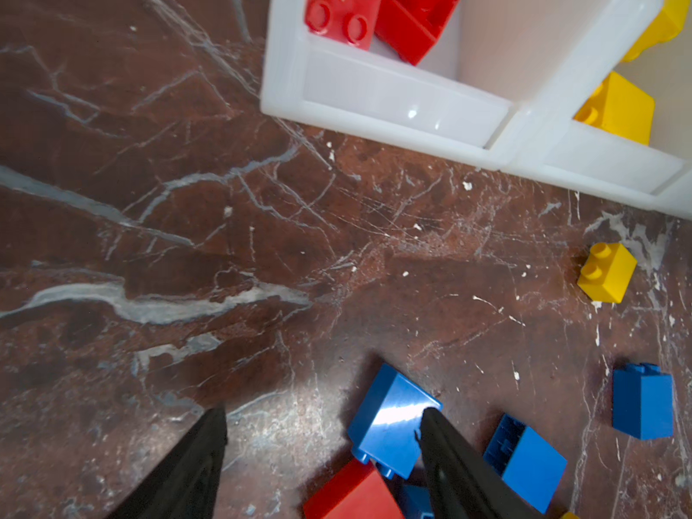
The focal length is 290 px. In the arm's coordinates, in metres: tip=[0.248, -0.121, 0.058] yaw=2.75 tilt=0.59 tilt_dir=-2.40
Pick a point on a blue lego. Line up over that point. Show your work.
Blue lego: pixel (382, 429)
Spot straight below the gripper: (290, 374)
Offset right in the image: about 0.042 m
Offset up in the image: about -0.024 m
Image right, in the arm's axes = (cos(yaw), sin(yaw)) = (cos(2.75), sin(2.75)) = (-0.924, 0.382)
Image up, in the arm's axes = (-sin(yaw), cos(yaw)) = (-0.382, -0.924)
Move = offset right * image right + offset up * image up = 0.042 * (-0.924, 0.382) + (-0.024) * (-0.382, -0.924) = (-0.030, 0.038) m
Target = tip + move = (0.248, -0.121) + (-0.030, 0.038) = (0.218, -0.083) m
Length of the move = sqrt((-0.030)^2 + 0.038^2) = 0.048 m
Lined up already (within 0.02 m)? 0.048 >= 0.02, so no
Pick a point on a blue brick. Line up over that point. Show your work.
Blue brick: pixel (527, 462)
Spot straight below the gripper: (290, 374)
Offset right in the image: about 0.132 m
Offset up in the image: about -0.052 m
Image right, in the arm's axes = (cos(yaw), sin(yaw)) = (cos(2.75), sin(2.75)) = (-0.924, 0.382)
Image up, in the arm's axes = (-sin(yaw), cos(yaw)) = (-0.382, -0.924)
Move = offset right * image right + offset up * image up = 0.132 * (-0.924, 0.382) + (-0.052) * (-0.382, -0.924) = (-0.102, 0.098) m
Target = tip + move = (0.248, -0.121) + (-0.102, 0.098) = (0.146, -0.023) m
Length of the move = sqrt((-0.102)^2 + 0.098^2) = 0.141 m
Lined up already (within 0.02 m)? 0.141 >= 0.02, so no
